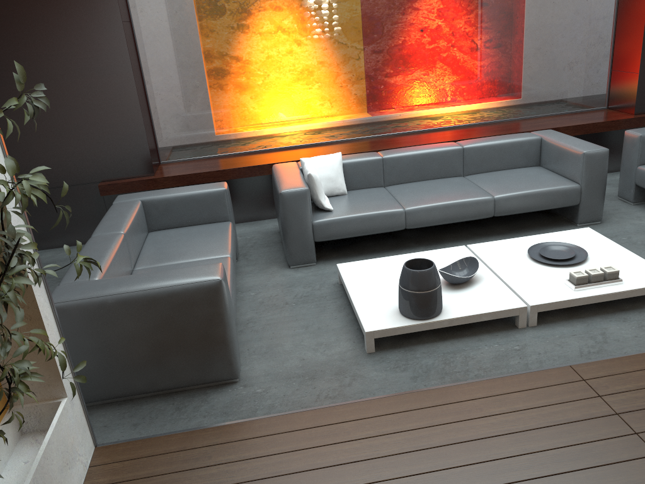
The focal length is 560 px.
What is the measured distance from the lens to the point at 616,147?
236 inches

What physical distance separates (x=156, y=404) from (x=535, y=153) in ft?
13.1

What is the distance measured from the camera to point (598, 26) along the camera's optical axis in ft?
19.6

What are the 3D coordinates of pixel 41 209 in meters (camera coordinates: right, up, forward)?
(-2.69, 0.31, 5.35)

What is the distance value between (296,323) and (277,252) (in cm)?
127

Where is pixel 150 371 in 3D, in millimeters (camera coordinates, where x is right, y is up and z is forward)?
(-932, -703, 3033)

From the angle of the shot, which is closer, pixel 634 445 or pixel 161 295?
pixel 634 445

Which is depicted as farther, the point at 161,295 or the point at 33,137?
the point at 33,137

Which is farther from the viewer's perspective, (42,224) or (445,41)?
(445,41)

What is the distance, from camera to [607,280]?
3507mm

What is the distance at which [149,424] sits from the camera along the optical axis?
2.90 meters

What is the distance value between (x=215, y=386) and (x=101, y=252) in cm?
108

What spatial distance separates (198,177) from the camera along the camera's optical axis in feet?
17.6

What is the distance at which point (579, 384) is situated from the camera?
9.40ft

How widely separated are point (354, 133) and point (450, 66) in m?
1.22

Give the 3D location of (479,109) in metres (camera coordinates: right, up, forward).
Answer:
(1.71, 1.44, 6.11)

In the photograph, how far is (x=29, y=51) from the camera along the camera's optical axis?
15.9ft

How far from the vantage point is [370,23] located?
562 cm

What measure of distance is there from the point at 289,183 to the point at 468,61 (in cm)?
273

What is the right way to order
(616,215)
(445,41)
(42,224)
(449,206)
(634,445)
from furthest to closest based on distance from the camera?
(445,41) > (42,224) > (616,215) > (449,206) > (634,445)

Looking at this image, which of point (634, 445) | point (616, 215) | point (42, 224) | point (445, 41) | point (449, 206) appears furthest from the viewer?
point (445, 41)

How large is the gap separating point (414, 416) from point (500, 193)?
246 cm

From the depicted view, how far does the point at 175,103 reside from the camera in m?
5.62
